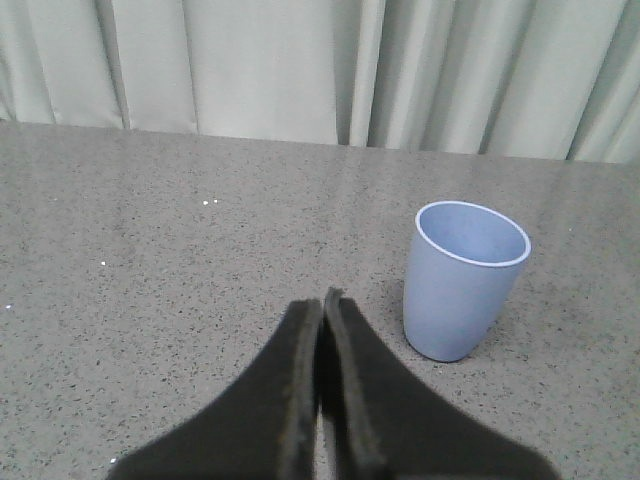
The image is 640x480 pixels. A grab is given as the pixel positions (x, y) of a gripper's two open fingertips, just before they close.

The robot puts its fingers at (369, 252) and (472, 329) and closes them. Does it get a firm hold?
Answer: No

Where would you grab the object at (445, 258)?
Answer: [[400, 245], [525, 286]]

